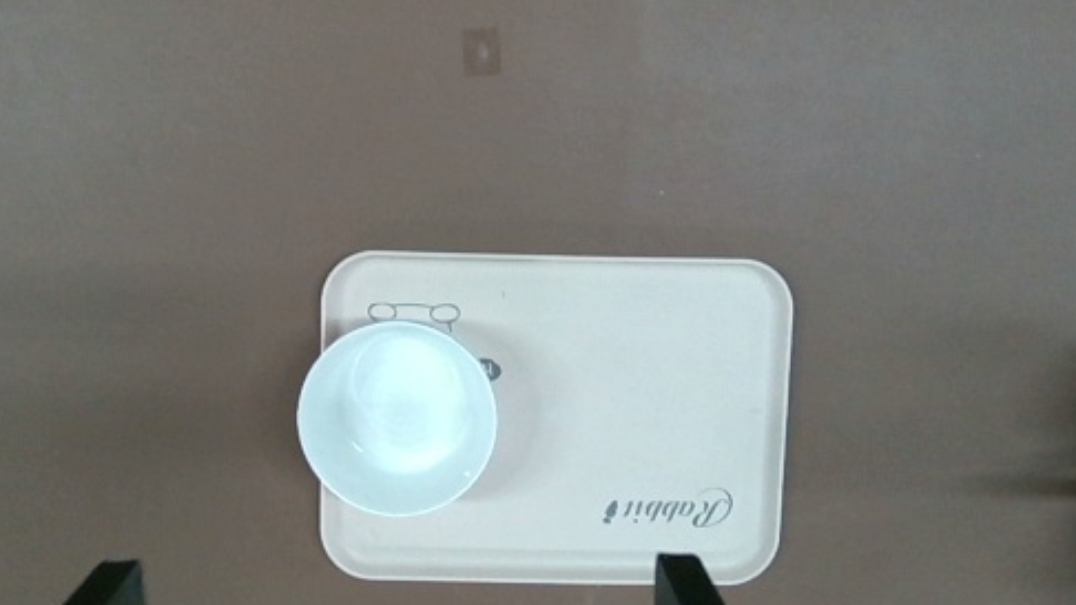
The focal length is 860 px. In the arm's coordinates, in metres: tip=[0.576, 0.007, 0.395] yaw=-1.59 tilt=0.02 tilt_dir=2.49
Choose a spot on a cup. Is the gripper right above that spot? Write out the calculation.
Cup: pixel (395, 400)
Where the gripper would land: (451, 281)
Gap right in the picture ≈ -0.038 m
Gap up in the picture ≈ -0.074 m
Picture right, in the arm's axes = (cos(yaw), sin(yaw)) = (cos(-1.59), sin(-1.59)) = (-0.019, -1.000)
Picture up, in the arm's axes = (-sin(yaw), cos(yaw)) = (1.000, -0.019)
Move = gap right × picture right + gap up × picture up = -0.038 × (-0.019, -1.000) + (-0.074) × (1.000, -0.019) = (-0.073, 0.039) m
Target = tip + move = (0.576, 0.007) + (-0.073, 0.039) = (0.503, 0.046) m
Length of the move = √((-0.073)² + 0.039²) = 0.083 m
Lined up (within 0.02 m)? 0.083 ≥ 0.02, so no
